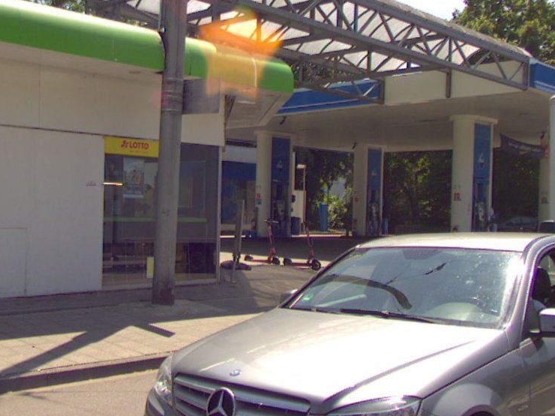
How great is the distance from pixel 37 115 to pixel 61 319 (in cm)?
309

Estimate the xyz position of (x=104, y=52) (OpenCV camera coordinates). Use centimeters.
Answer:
(-235, -205, 996)

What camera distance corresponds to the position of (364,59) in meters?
23.7

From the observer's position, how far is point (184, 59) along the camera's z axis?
429 inches

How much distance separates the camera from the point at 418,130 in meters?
33.9

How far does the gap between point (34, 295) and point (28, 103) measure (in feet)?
8.86

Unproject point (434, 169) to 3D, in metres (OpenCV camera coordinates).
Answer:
(9.81, -2.39, 51.21)

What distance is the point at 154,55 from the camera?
35.0 feet

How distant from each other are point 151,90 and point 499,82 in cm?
1354

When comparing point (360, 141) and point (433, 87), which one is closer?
point (433, 87)

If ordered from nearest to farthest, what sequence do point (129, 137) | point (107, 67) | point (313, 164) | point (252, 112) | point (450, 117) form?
point (107, 67)
point (129, 137)
point (252, 112)
point (450, 117)
point (313, 164)

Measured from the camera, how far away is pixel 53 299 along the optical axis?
33.9 feet

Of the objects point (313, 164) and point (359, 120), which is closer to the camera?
point (359, 120)

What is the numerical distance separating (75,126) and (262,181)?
22.4 metres

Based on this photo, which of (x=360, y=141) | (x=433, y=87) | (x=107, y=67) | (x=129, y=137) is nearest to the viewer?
(x=107, y=67)

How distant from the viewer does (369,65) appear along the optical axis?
20147 mm

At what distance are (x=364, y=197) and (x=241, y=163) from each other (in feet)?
21.4

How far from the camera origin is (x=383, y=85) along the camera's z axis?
983 inches

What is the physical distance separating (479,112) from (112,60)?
1966cm

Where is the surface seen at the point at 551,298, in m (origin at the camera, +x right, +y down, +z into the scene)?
(1.70, 0.56, 5.22)

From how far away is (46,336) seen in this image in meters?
8.14

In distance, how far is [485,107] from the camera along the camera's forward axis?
1046 inches

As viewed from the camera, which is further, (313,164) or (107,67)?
(313,164)
